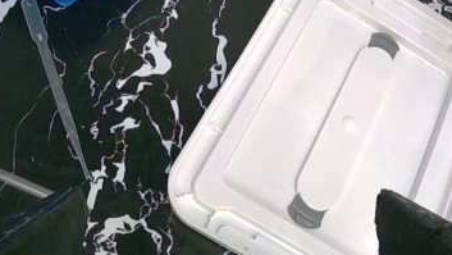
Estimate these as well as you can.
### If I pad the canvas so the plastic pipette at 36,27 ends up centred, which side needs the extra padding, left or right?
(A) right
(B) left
B

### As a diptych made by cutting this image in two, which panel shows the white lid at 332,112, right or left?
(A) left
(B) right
B

